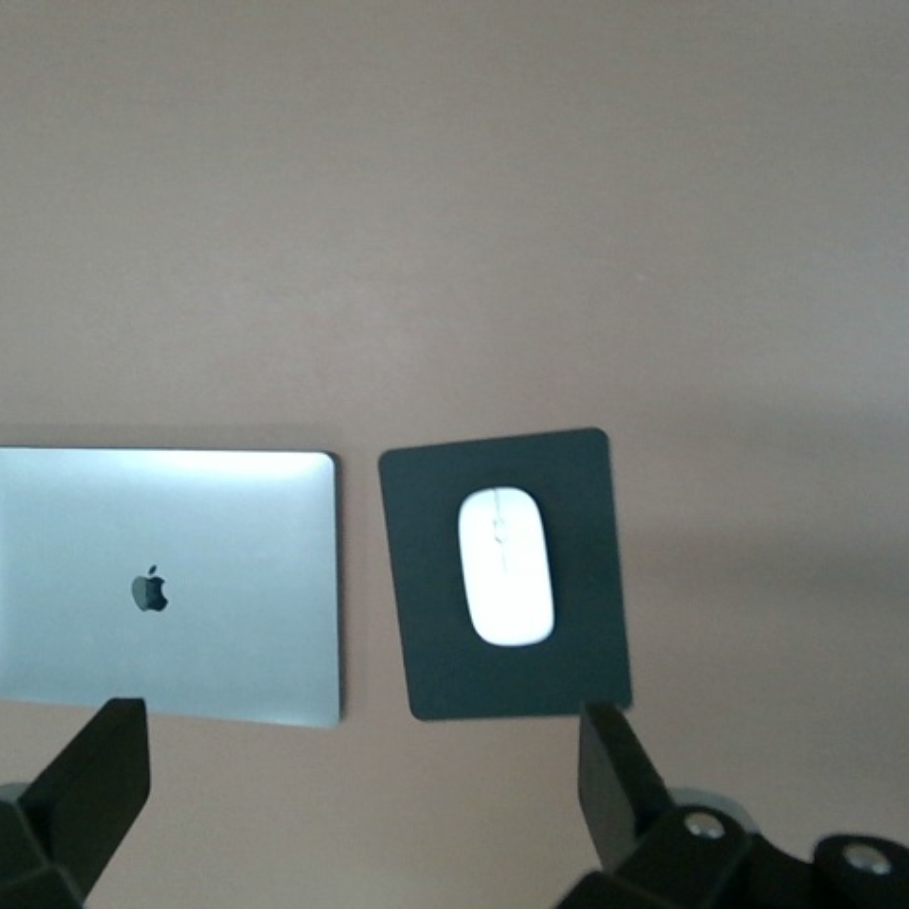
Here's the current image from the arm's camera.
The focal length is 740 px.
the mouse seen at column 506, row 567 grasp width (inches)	2.4
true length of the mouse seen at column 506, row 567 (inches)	4.5
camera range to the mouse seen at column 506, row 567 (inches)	20.1
